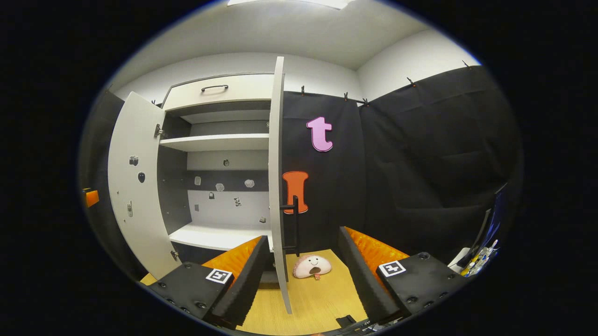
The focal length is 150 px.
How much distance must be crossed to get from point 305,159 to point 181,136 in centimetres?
73.9

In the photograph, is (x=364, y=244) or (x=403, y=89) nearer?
(x=364, y=244)

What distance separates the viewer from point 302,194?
91.6cm

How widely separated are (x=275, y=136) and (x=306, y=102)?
3.040 feet

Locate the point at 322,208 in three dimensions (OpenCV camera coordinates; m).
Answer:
(0.145, 0.273, 0.947)

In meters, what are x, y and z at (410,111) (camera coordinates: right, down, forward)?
(0.797, -0.490, 0.771)

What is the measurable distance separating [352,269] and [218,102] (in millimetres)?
600

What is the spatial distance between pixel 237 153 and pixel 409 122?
44.23 inches

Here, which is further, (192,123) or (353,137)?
(353,137)

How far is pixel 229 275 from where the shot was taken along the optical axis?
0.063 m

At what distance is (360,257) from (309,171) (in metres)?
0.862

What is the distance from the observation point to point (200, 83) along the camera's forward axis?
0.393 m

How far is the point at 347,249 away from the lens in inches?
4.32

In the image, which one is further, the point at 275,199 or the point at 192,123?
the point at 192,123

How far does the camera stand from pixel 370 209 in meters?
1.002

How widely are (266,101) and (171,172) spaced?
53.6 cm

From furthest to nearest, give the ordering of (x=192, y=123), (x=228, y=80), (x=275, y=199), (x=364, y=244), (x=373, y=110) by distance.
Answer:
(x=373, y=110) → (x=192, y=123) → (x=228, y=80) → (x=275, y=199) → (x=364, y=244)

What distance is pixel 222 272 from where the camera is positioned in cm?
6.3

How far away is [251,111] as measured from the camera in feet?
1.846

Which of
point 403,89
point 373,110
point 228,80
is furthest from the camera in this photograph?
point 373,110

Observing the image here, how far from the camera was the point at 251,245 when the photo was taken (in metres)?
0.121

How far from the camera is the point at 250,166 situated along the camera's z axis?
72.0cm

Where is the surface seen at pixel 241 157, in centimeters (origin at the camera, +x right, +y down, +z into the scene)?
(-29.5, -7.9, 70.7)
